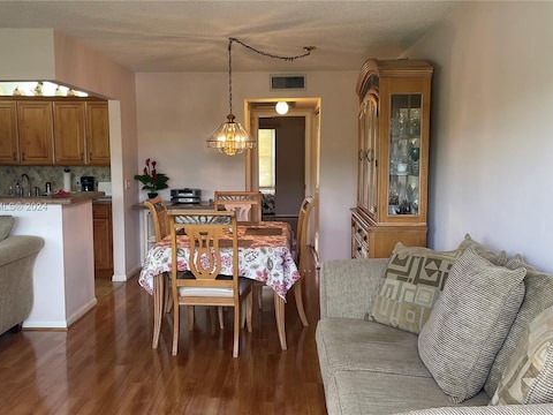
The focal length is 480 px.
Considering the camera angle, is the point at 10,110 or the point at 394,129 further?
the point at 10,110

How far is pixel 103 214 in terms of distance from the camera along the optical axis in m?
5.52

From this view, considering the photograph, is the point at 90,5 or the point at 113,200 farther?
the point at 113,200

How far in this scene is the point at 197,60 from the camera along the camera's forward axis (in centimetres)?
501

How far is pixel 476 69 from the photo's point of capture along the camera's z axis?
304cm

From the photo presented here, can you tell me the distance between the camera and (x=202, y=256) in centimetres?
324

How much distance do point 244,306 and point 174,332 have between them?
29.5 inches

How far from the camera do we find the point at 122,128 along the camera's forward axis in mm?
5281

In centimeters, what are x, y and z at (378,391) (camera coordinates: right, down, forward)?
(38, 68, 179)

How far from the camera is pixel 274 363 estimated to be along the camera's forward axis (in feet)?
10.3

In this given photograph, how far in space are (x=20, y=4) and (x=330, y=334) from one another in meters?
2.85

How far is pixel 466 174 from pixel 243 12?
1877 millimetres

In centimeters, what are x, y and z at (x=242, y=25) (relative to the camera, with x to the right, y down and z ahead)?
(-26, -140, 371)

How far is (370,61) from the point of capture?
12.3ft

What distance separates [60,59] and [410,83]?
274 centimetres

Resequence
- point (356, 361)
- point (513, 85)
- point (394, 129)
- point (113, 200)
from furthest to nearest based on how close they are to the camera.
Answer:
point (113, 200) → point (394, 129) → point (513, 85) → point (356, 361)

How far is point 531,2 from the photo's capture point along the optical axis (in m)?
2.35

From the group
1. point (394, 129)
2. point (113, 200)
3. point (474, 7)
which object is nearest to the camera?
point (474, 7)

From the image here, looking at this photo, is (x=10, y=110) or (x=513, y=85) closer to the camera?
(x=513, y=85)

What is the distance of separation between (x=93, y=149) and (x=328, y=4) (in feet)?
11.7

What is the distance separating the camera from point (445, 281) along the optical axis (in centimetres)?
233

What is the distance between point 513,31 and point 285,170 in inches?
325

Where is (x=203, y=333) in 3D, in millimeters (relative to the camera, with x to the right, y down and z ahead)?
(-561, 965, 3678)
